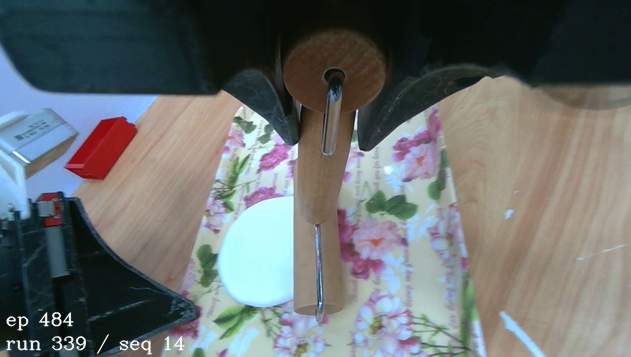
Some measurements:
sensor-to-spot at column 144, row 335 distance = 21.6 cm.
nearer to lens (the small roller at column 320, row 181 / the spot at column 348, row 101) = The spot at column 348, row 101.
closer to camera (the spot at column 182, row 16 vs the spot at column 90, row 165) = The spot at column 182, row 16.
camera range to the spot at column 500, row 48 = 3.8 cm.
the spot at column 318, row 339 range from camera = 19.9 cm.
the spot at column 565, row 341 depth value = 14.8 cm.
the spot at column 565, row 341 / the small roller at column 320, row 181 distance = 13.7 cm.
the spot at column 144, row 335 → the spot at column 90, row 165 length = 34.9 cm.
